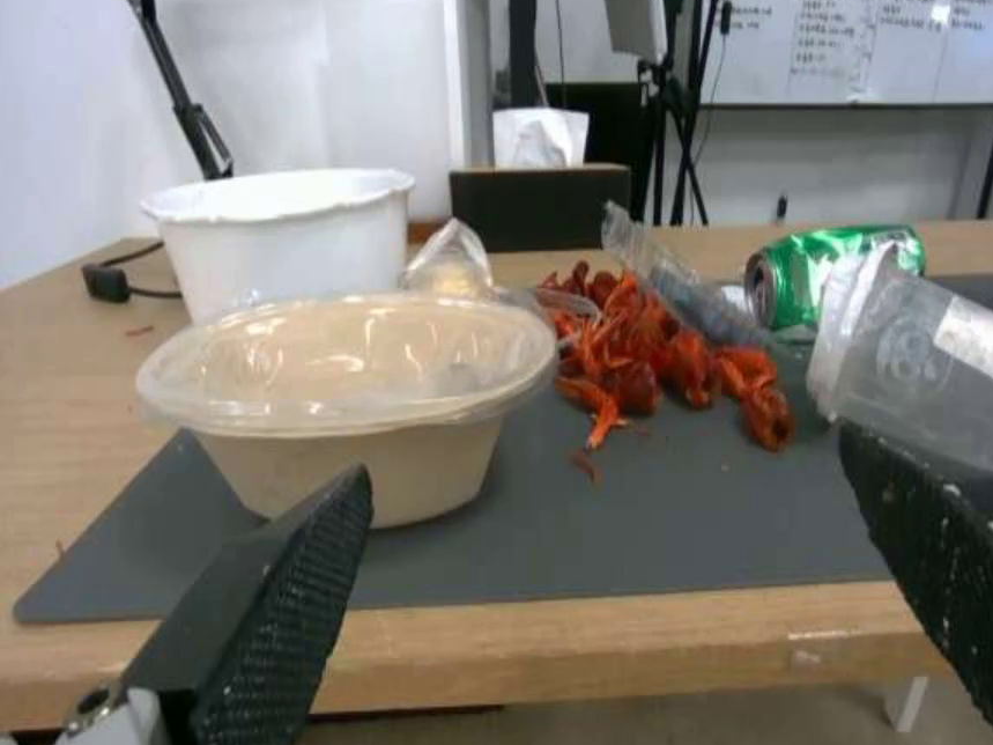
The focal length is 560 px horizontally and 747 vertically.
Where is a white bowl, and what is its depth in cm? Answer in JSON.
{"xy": [279, 236], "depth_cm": 42.9}
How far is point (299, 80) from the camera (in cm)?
75.0
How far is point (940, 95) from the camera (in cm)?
250.8
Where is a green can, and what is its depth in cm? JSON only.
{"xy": [787, 273], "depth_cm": 46.7}
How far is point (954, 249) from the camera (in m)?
0.740
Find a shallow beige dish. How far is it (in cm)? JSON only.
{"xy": [290, 366], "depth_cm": 34.3}
